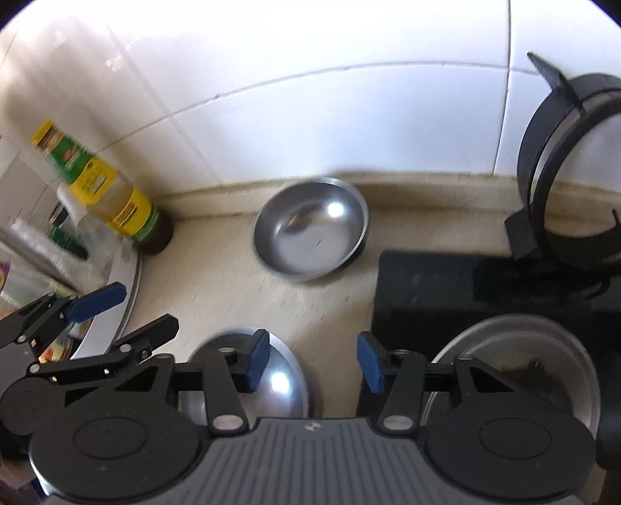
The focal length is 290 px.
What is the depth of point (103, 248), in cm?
35.4
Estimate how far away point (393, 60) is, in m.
0.174
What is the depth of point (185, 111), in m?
0.249
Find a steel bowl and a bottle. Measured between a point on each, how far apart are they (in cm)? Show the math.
Steel bowl: pixel (311, 228), depth ~ 30.2 cm
Bottle: pixel (102, 188), depth ~ 28.2 cm
Gap across the image ~ 26.9 cm
Depth gap = 30.2 - 28.2 = 2.0 cm
Distance = sqrt(gap across the image**2 + depth gap**2) = sqrt(26.9**2 + 2.0**2) = 27.0 cm
